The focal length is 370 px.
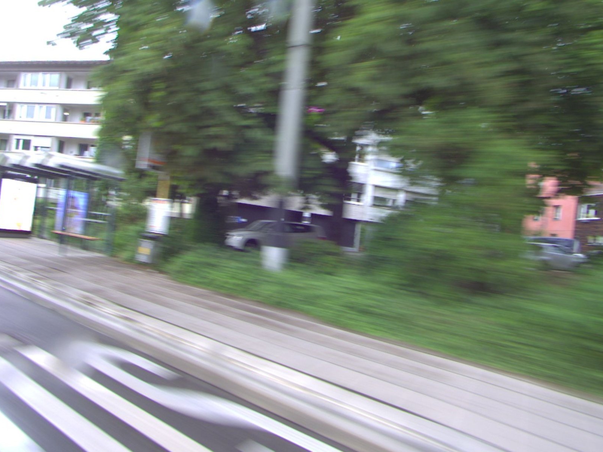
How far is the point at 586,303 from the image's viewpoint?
198 inches

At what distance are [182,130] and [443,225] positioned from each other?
571 centimetres

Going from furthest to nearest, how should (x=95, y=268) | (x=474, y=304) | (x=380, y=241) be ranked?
(x=95, y=268), (x=380, y=241), (x=474, y=304)

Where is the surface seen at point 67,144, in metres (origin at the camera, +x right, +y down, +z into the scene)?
(-20.99, -7.06, 32.85)

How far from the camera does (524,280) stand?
6.30m

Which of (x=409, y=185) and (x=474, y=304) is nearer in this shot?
(x=474, y=304)

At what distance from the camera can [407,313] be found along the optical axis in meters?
6.10

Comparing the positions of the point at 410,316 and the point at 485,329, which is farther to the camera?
the point at 410,316

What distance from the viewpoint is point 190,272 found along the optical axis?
28.0ft

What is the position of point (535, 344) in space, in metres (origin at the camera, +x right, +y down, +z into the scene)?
(3.17, 1.55, 5.12)

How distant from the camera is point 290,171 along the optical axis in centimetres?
870

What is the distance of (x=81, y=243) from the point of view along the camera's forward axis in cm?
1255

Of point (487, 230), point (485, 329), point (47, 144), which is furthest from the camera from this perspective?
point (47, 144)

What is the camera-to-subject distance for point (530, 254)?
6.83 metres

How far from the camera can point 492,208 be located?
6.34 m

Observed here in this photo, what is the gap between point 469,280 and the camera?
6.30 meters

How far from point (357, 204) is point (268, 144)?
20.5 metres

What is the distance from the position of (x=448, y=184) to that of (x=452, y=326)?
12.5 ft

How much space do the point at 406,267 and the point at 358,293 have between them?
1090mm

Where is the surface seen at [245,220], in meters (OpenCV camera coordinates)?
(-4.03, -0.37, 26.86)

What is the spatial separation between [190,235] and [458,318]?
8646mm

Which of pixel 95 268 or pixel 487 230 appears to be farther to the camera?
pixel 95 268

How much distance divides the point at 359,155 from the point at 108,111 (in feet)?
18.0
